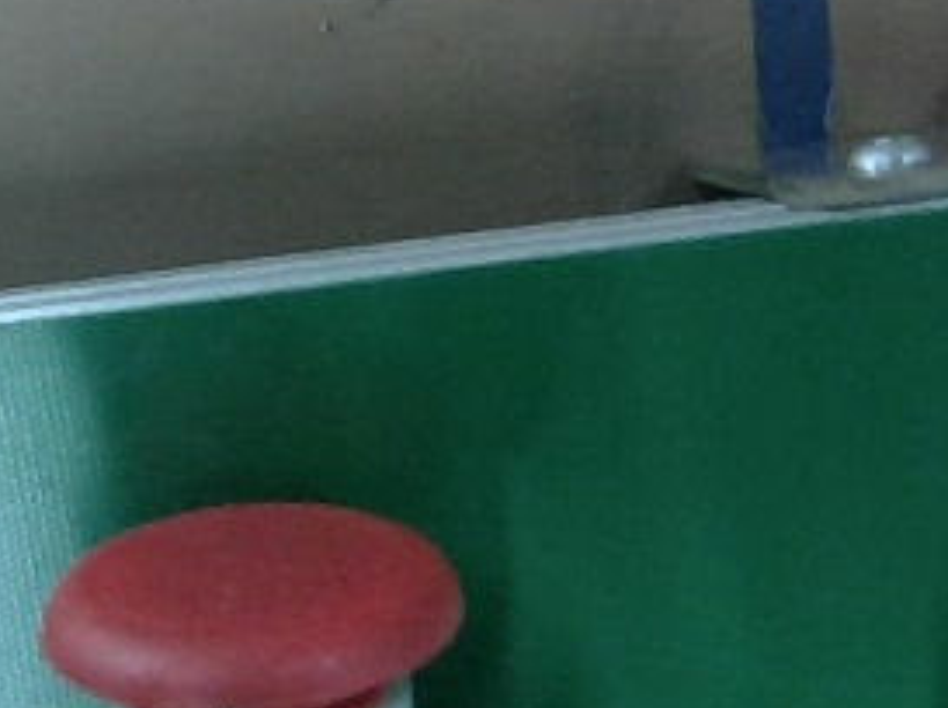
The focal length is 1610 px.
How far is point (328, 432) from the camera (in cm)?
16.9
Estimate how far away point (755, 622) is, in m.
0.168
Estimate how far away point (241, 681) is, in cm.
14.6
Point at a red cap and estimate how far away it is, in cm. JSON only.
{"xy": [230, 616], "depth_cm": 15.0}
